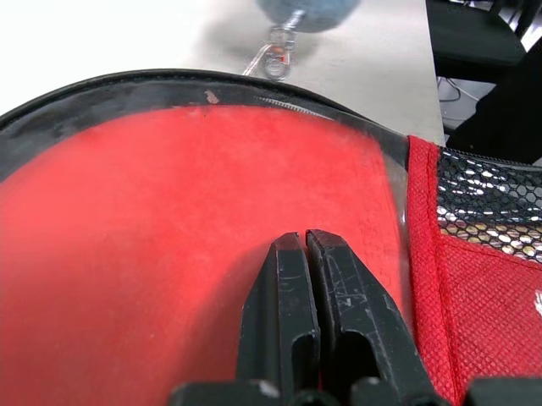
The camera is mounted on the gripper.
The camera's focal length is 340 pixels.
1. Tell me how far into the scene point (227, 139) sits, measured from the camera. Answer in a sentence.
Relative to the camera, point (227, 139) sits at a depth of 13.3cm.
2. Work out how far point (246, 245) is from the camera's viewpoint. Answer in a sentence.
From the viewpoint of this photo, point (246, 245) is 10.9cm away.
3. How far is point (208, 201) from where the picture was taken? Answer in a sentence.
The range from the camera to point (208, 201) is 11.7cm.
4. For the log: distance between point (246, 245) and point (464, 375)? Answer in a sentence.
Point (464, 375) lies at a distance from point (246, 245) of about 7.1cm.
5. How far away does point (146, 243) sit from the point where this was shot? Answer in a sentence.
In this image, the depth of point (146, 243) is roughly 10.5cm.
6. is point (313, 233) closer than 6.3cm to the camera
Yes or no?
No
